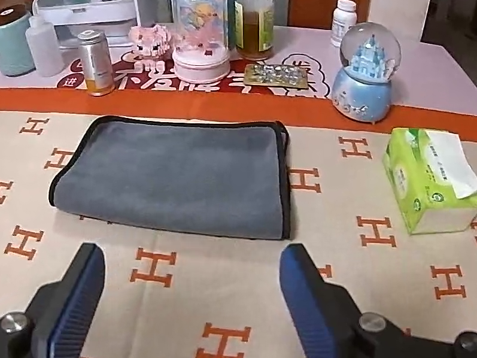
Question: how far is the pink toy at (152, 41) from the green tissue pack at (437, 190) in real life
Answer: about 53.2 centimetres

Question: Judging from the image, how far is the bottle at (255, 3) from the snow globe at (368, 49)?
Answer: about 23.0 centimetres

Question: What gripper opening do I need for the pink toy at (152, 41)?
Answer: about 7.3 centimetres

Question: What is the distance between the camera and the snow globe at (368, 49)?
Answer: about 49.4 centimetres

